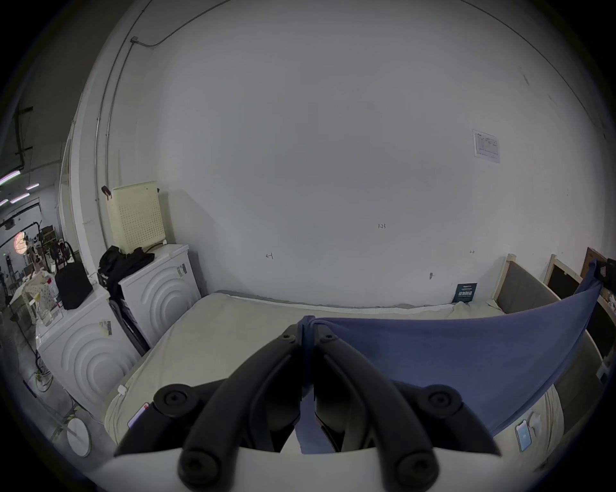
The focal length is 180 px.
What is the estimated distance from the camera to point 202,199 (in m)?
1.090

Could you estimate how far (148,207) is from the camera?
0.949 meters

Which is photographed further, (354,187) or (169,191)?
(169,191)

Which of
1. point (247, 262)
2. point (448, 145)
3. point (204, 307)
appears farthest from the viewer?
point (247, 262)

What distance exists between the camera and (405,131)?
720 mm

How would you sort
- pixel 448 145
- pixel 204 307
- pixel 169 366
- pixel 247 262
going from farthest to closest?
pixel 247 262 → pixel 204 307 → pixel 448 145 → pixel 169 366

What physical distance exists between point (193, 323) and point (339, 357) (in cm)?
107.0

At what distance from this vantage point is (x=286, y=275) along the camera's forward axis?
3.693 feet

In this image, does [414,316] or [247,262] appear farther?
[247,262]

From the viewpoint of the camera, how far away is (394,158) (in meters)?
0.783

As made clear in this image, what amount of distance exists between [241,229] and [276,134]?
0.608 m

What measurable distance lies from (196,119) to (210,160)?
1.188 feet

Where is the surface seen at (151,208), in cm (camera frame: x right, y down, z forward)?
(-112.3, -27.7, 98.0)

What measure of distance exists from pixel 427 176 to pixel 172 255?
156.4 cm

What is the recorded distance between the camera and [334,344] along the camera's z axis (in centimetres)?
8.2

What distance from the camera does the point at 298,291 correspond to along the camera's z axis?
114.2cm

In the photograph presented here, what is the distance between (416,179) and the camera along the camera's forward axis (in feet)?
2.587

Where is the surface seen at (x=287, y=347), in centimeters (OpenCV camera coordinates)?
(-1.0, 5.0, 8.1)

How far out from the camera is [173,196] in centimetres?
113.9

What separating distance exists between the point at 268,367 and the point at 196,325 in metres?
1.037

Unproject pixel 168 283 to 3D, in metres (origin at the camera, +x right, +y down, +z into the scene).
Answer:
(-0.886, 0.232, 0.924)

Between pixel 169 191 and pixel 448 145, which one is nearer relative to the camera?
pixel 448 145

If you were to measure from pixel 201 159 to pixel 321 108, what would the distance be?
0.830 m
